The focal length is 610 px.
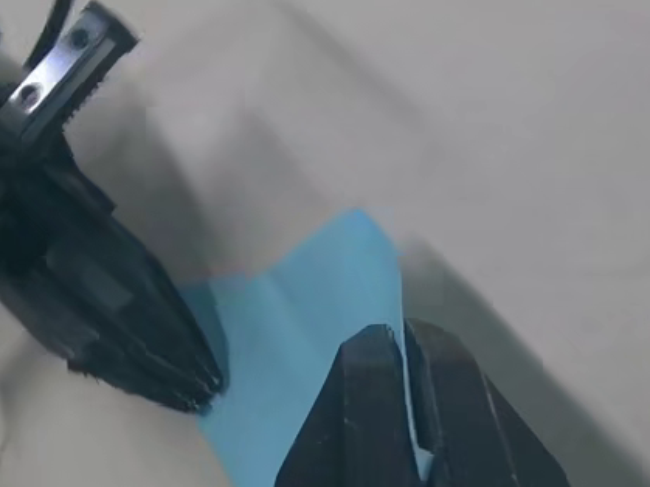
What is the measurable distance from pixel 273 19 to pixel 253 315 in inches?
4.53

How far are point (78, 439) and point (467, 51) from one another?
0.500 feet

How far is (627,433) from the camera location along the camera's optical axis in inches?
4.11

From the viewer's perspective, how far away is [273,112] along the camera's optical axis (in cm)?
19.4

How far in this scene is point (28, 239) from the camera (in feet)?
0.55

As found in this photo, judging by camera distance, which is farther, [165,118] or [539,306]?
[165,118]

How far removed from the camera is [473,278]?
13.3cm

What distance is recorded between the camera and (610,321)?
115mm

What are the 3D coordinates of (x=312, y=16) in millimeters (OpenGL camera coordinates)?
(-4, 76, -208)

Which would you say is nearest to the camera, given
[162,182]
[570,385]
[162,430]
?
[570,385]

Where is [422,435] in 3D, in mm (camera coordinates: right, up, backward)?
(11, -22, -70)

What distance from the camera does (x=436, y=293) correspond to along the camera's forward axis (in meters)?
0.14

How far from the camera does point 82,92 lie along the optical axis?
17.1cm

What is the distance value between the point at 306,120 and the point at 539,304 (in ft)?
0.31

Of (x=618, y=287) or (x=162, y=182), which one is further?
(x=162, y=182)

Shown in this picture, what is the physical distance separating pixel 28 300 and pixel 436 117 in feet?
0.39

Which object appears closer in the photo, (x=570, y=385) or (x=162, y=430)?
(x=570, y=385)

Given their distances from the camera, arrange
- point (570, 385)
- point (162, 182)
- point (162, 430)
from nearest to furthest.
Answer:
1. point (570, 385)
2. point (162, 430)
3. point (162, 182)

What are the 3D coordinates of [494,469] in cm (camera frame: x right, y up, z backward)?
(1.8, -2.4, -6.3)

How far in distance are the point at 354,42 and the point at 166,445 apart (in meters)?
0.13

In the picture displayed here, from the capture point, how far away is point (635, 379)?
108 mm

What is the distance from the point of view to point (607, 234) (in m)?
0.12

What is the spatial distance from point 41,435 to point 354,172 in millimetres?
120
